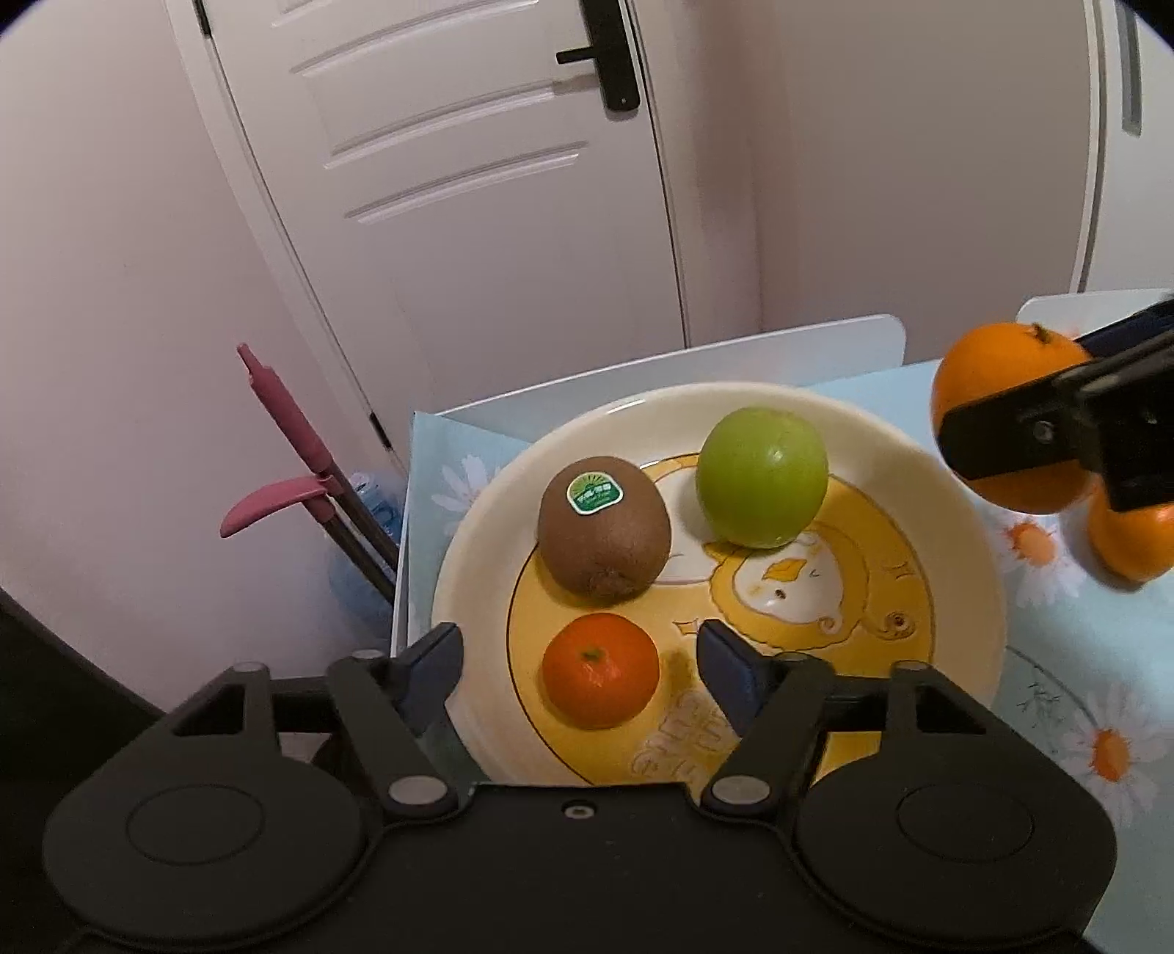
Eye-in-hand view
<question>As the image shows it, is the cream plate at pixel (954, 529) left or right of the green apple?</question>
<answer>Right</answer>
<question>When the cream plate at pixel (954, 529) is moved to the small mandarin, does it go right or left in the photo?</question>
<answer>Left</answer>
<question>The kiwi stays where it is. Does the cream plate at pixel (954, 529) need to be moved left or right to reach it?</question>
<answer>Left</answer>
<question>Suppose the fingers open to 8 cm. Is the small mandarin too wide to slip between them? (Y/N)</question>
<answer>N</answer>
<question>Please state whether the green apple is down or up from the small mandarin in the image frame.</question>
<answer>Up</answer>
